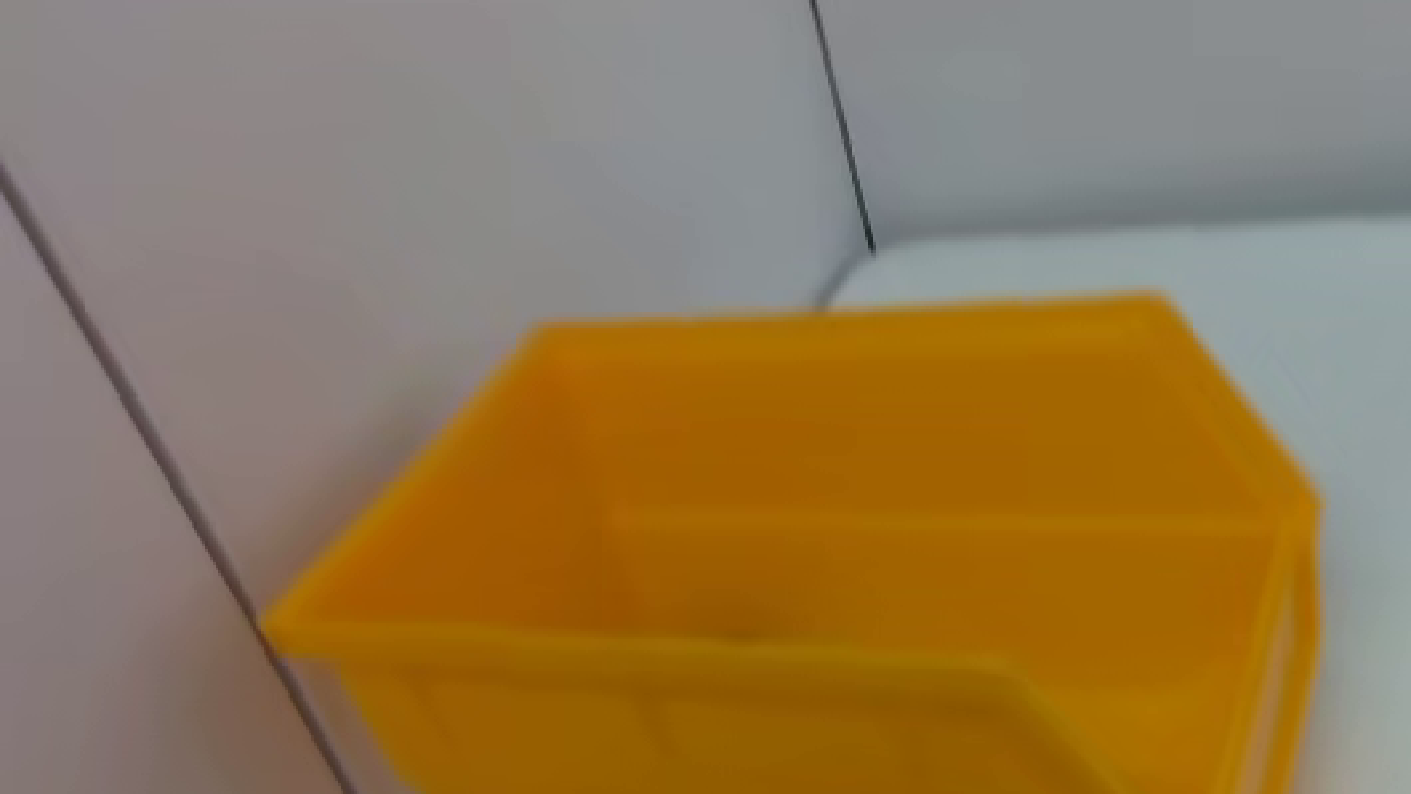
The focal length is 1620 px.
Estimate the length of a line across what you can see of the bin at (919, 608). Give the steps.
Physical size ~ 23.2 cm
Edges: (350, 691), (1315, 643)
Size in the image = sqrt((1315 - 350)**2 + (691 - 643)**2) = 966 px
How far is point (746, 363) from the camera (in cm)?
41.7
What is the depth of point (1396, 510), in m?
0.475
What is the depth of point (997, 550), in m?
0.430
